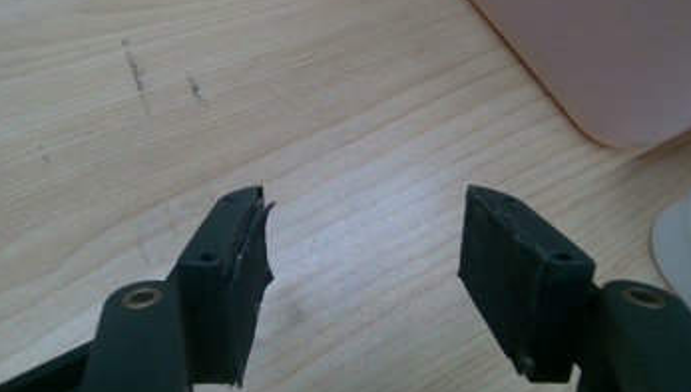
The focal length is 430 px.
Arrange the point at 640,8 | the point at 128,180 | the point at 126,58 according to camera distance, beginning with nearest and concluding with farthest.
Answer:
the point at 640,8
the point at 128,180
the point at 126,58

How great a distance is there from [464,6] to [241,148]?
0.412ft

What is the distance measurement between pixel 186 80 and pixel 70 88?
48mm

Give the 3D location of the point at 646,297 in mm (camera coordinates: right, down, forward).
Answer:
(47, 16, 70)

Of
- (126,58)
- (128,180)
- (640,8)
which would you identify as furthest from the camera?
(126,58)

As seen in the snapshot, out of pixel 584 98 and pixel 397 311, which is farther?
pixel 584 98

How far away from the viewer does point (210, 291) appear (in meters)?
0.07

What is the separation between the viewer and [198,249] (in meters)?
0.07

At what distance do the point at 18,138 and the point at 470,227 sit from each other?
174 mm

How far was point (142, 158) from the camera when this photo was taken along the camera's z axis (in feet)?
0.54

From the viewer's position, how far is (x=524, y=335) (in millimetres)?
79

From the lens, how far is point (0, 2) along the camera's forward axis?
18.9cm

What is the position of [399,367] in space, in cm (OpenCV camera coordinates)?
(1.8, 5.7, 14.4)

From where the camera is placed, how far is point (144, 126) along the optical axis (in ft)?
0.56

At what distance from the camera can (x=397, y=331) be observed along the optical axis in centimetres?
14.8

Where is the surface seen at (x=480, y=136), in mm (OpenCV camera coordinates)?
(55, -24, 180)

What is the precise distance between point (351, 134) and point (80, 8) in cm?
13.9

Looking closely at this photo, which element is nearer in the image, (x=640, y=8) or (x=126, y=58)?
(x=640, y=8)

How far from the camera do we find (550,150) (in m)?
0.18

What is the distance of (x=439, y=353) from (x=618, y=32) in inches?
4.87

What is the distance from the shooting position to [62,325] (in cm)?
14.0

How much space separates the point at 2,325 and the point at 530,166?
0.20m

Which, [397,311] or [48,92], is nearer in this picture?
[397,311]
